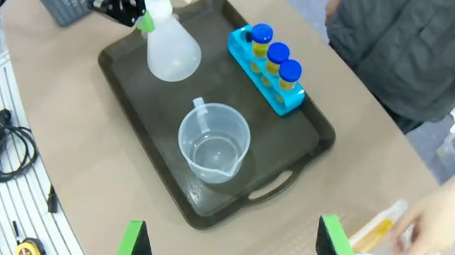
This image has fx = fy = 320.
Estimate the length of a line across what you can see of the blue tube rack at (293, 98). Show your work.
True span ≈ 17.3 cm
Edges: (235, 30), (295, 107)
Apparent span = √((295 − 235)² + (107 − 30)²) = 98 px
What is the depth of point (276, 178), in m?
0.511
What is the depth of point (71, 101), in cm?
56.1
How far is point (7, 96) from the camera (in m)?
0.703
